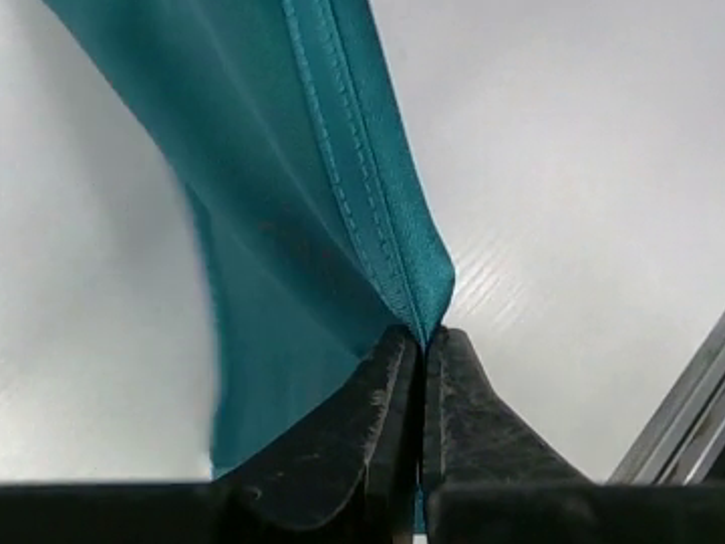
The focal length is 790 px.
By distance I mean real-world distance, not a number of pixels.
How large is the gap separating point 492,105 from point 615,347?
0.490 ft

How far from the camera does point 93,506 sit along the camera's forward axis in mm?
35

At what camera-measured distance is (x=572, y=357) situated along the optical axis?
0.418 m

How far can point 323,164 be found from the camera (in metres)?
0.147

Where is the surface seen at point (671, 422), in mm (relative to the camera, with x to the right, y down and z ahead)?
(176, 86, 434)

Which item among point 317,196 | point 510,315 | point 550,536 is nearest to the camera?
point 550,536

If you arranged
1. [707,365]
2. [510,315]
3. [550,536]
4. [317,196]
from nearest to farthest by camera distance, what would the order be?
1. [550,536]
2. [317,196]
3. [510,315]
4. [707,365]

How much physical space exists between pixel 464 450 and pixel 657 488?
0.176 ft

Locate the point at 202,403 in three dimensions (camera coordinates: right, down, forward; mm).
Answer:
(-70, 58, 362)

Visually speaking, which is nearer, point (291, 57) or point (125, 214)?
point (291, 57)

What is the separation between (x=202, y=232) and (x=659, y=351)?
25.9cm

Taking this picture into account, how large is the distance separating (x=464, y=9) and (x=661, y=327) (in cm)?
21.0

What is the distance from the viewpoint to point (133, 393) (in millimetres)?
354

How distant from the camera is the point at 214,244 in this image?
14.33 inches

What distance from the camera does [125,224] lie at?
1.175 feet

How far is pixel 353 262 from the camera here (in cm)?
14.8

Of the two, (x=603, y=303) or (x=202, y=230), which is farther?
(x=603, y=303)

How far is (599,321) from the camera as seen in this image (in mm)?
425

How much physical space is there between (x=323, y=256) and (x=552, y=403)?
0.947 ft

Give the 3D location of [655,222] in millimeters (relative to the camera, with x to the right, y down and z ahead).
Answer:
(170, -29, 441)

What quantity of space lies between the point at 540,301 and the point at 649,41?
17.4 cm

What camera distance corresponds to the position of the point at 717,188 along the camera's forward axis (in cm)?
45.7

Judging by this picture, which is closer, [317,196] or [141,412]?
[317,196]
